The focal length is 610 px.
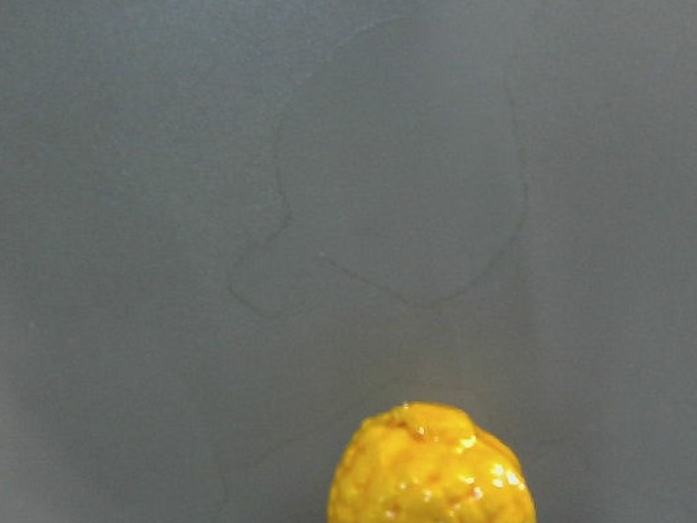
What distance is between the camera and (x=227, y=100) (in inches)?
6.11

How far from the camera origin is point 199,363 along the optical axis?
16.0cm

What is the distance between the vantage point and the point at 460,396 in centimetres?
16.0

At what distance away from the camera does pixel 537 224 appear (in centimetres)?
15.8

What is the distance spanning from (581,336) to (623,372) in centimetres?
1.5

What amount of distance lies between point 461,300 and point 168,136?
0.280 feet

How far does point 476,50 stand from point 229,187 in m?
0.071

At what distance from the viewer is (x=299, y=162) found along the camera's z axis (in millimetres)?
156

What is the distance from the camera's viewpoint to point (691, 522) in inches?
6.43

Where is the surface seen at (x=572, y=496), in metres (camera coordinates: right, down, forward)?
(0.060, 0.063, 0.163)

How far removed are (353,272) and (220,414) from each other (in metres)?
0.051

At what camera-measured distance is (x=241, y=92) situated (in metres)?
0.155

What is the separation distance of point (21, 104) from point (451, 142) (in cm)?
10.8

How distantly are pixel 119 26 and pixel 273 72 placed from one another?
0.130 ft

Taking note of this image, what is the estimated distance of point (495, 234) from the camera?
0.158 metres

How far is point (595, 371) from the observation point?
160mm

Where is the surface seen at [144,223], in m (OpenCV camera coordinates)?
(-0.052, -0.010, 0.157)

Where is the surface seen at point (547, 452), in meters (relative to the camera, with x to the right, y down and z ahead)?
(0.053, 0.051, 0.162)
